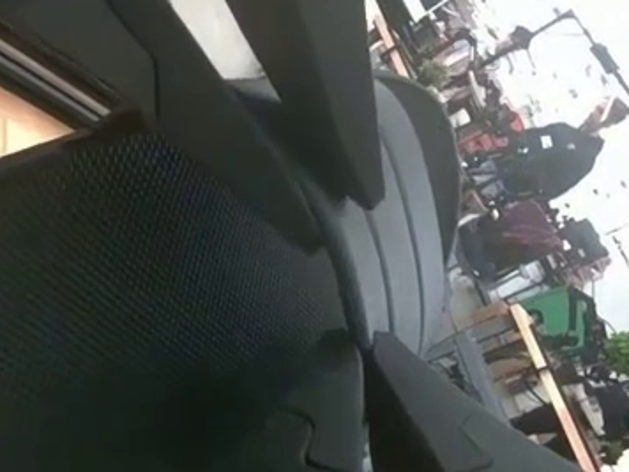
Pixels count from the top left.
Is point (589, 227) located more distant from the camera compared to point (393, 398)? True or false?

True

Compute the depth of point (599, 442) in camera coordinates. Report lengths in mm. Tell me briefly.

Roughly 2839 millimeters from the viewpoint.

hey which is further back, point (168, 80) or point (36, 53)
Tell me briefly.

Point (36, 53) is the farther one.

need distance point (36, 53) to point (310, 205)
Report lengths in mm. Tell me briefly.

My estimate is 444 millimeters.

Say the depth of point (345, 213). Report lengths in mm. Tell me briefly.

Around 111 millimeters.

How far from the camera would you say point (310, 205) is? Report lengths in mm. Tell me briefly.

Point (310, 205) sits about 105 millimeters away.

